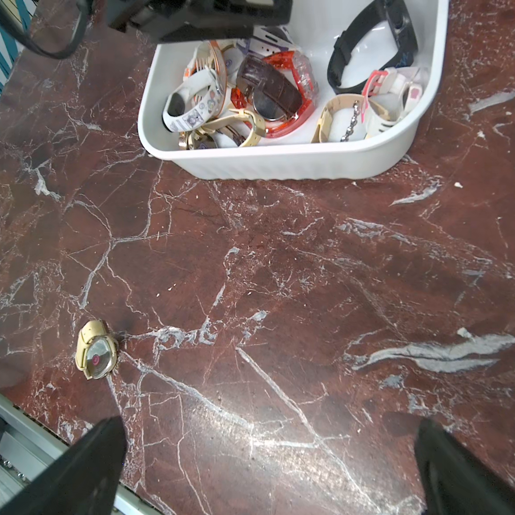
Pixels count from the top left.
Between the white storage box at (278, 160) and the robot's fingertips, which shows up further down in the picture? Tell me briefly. The robot's fingertips are further down in the picture.
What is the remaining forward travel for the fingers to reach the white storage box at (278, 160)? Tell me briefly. The white storage box: 17.1 centimetres.
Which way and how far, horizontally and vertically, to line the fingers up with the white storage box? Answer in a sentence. Move the gripper 0.9 centimetres right and 5.1 centimetres up.
